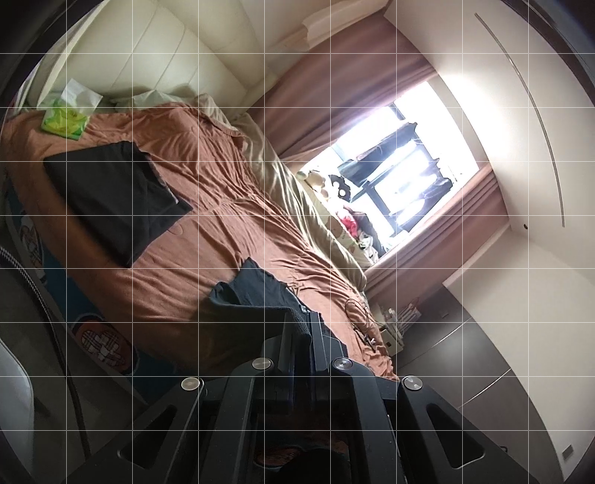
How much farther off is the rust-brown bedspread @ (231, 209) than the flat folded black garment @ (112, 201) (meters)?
Around 0.53 m.
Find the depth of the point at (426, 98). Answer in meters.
Around 1.66 m.
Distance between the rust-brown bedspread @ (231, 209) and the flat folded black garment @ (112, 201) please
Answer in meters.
Around 0.55 m.
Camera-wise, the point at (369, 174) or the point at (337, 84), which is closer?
The point at (337, 84).
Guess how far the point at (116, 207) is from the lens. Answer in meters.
Around 0.31 m.
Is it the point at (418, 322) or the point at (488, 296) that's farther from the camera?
The point at (418, 322).
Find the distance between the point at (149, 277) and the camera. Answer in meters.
Around 0.33 m.
